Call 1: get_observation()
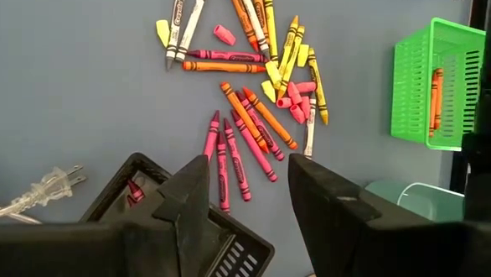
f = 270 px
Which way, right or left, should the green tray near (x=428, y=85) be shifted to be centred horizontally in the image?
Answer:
left
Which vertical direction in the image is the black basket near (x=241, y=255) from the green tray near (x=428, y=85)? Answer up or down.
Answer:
down
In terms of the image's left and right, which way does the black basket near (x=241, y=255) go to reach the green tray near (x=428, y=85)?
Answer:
right
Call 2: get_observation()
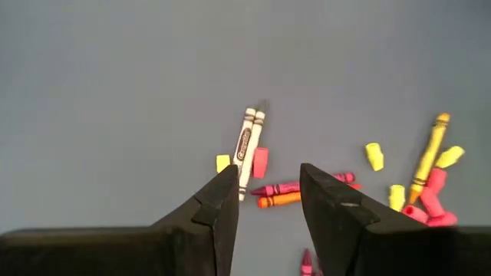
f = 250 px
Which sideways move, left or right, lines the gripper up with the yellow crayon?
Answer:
right
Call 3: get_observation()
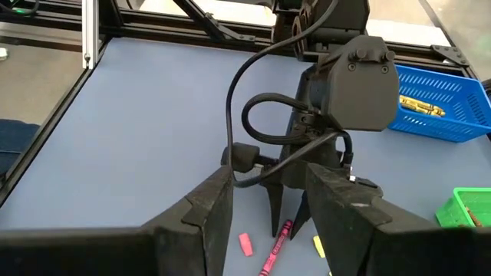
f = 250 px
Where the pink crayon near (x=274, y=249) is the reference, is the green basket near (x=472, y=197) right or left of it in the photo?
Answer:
right
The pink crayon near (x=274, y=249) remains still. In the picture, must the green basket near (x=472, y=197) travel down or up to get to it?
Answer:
down
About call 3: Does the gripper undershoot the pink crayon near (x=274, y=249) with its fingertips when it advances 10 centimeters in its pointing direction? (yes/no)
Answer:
Yes.
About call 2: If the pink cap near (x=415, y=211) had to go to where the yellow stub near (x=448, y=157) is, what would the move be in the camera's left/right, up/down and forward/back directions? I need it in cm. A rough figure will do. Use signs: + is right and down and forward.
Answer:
(4, -5, 1)
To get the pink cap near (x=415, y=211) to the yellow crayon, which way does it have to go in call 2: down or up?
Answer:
up
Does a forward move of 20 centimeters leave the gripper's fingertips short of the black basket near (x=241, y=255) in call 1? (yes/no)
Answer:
No.
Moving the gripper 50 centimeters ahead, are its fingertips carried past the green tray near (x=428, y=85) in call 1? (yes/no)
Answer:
Yes.
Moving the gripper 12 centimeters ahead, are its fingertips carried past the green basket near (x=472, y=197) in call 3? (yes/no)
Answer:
No.
